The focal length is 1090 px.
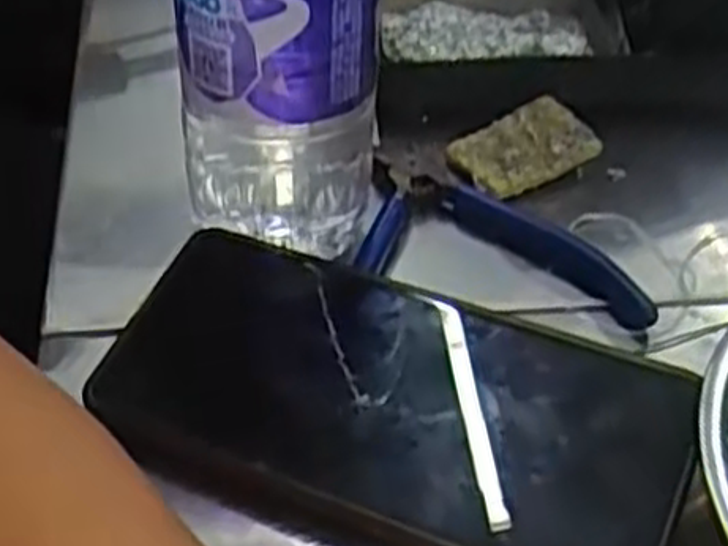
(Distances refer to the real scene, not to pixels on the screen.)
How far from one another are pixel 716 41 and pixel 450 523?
0.855ft

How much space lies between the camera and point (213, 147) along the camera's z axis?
348 millimetres

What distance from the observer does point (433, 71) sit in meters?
0.444

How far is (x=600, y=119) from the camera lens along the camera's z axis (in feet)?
1.497

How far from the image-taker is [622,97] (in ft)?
1.485

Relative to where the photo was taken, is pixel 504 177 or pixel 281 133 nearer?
pixel 281 133

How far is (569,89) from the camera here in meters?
0.443

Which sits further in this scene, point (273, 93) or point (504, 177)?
point (504, 177)

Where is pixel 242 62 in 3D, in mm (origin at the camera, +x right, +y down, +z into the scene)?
(-35, -60, 309)

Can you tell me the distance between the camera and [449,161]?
0.416 m

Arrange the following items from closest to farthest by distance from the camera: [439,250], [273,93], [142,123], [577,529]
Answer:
1. [577,529]
2. [273,93]
3. [439,250]
4. [142,123]

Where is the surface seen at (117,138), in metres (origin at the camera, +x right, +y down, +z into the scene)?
(-0.162, -0.089, 0.705)

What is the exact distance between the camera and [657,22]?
45.1 centimetres

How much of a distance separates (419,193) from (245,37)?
0.114 metres

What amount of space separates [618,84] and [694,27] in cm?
3.6

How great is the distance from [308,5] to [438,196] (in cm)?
11.6

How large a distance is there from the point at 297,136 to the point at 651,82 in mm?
186

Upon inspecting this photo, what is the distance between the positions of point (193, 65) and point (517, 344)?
127mm

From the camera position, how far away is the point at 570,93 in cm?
44.4

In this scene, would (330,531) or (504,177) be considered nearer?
(330,531)

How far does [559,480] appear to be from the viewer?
289 millimetres

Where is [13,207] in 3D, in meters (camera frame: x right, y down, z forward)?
(-0.273, -0.051, 0.828)

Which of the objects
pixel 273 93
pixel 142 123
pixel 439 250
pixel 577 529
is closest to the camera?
pixel 577 529
